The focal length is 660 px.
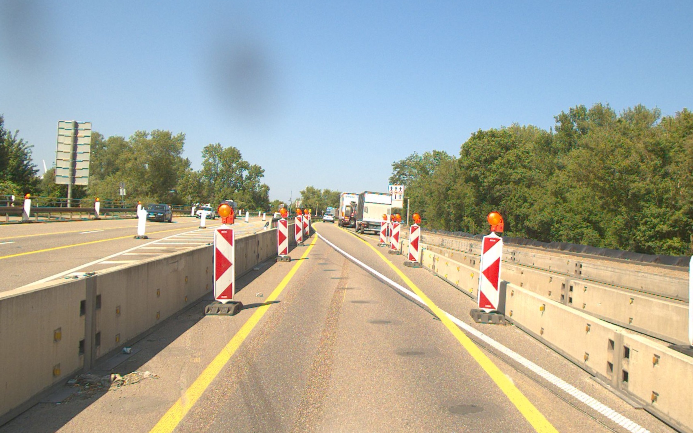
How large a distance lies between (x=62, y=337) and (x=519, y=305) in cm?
623

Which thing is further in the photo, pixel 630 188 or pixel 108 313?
pixel 630 188

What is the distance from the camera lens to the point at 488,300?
382 inches

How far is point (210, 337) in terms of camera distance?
799cm

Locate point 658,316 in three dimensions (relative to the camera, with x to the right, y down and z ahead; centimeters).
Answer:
(431, 131, 898)

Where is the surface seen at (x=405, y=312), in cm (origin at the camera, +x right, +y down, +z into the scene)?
(89, 137, 991)

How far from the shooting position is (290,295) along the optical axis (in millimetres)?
11711

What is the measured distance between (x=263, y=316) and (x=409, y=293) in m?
3.46

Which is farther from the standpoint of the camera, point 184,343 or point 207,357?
point 184,343

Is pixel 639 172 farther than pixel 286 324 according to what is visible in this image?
Yes

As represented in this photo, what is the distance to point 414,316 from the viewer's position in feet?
31.1

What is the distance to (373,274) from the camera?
51.8 feet

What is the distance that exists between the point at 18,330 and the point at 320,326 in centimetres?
445

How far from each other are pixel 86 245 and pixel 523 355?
19451 mm

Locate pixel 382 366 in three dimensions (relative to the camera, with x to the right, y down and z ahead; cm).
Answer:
(36, 142, 655)

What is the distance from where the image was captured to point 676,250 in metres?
33.7

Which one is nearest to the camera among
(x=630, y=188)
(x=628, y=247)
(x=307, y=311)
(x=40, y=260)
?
(x=307, y=311)

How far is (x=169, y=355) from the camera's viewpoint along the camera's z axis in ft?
23.0

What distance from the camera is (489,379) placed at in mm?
6069

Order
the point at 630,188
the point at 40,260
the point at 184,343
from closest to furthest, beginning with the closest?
1. the point at 184,343
2. the point at 40,260
3. the point at 630,188

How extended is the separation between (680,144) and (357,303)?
2996 cm

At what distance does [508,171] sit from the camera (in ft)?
203

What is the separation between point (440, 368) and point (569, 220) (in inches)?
1683
